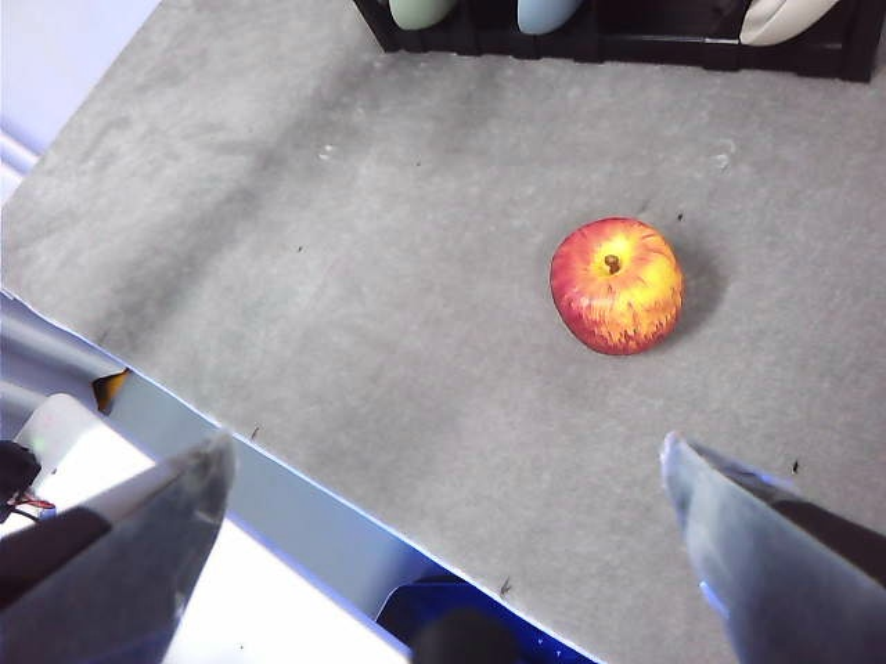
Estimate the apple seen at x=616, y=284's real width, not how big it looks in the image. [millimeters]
67 mm

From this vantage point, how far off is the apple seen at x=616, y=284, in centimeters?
32.3 cm

